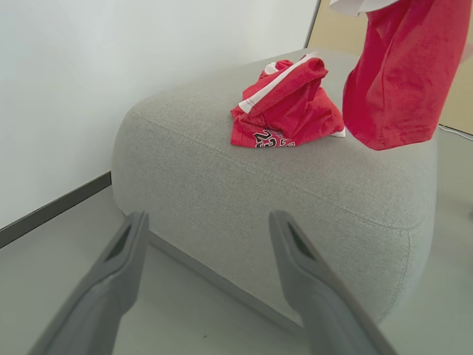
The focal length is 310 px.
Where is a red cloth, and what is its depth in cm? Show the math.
Pixel: (399, 81)
Endpoints: (366, 37), (458, 65)
Apparent size = sqrt((458 - 366)^2 + (65 - 37)^2) = 96 px
True size: about 9.1 cm
Distance from the camera = focal length * true size / apparent size = 310 * 9.1 / 96 = 29.4 cm
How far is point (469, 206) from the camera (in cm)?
108.0
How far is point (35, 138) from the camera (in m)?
0.626
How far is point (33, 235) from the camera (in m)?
0.697
